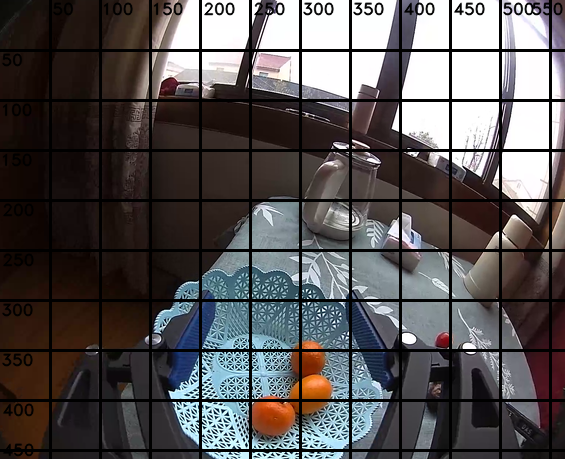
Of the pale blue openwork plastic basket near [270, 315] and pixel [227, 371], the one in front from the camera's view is pixel [227, 371].
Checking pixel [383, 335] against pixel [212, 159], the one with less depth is pixel [383, 335].
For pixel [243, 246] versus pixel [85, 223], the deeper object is pixel [85, 223].
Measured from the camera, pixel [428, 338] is 291mm away.
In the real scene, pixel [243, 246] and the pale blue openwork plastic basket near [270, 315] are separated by 140mm, point to point.
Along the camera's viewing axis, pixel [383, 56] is 603mm out.
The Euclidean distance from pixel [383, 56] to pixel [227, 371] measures 989mm.
